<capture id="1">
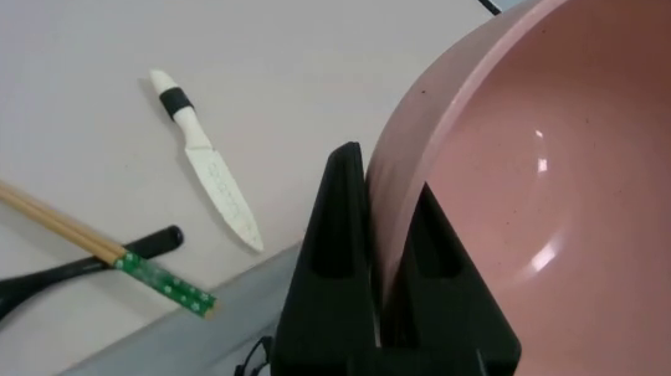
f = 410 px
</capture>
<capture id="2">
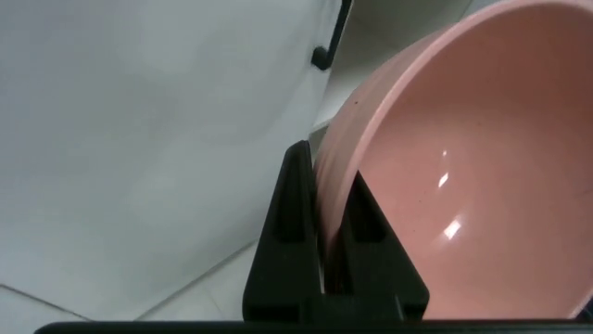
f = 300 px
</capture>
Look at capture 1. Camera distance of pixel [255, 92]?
Around 42.8 cm.
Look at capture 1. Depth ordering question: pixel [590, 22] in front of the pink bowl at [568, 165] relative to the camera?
Yes.
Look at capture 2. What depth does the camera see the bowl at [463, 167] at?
Approximately 16.2 cm.
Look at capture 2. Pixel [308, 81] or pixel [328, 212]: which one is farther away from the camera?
Farther: pixel [308, 81]
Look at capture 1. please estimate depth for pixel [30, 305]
It's about 26.4 cm away.
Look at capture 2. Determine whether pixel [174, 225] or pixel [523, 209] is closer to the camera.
Pixel [523, 209] is the nearer one.
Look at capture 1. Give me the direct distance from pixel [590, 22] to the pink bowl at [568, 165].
About 5.9 cm.
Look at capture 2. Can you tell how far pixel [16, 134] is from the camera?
About 17.3 cm.
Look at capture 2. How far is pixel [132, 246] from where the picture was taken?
Around 33.7 cm.
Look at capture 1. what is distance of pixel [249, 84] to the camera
It's roughly 43.1 cm from the lens.
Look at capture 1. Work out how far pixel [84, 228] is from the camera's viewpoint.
That's 29.8 cm.
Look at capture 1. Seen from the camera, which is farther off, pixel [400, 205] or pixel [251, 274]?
It's pixel [251, 274].
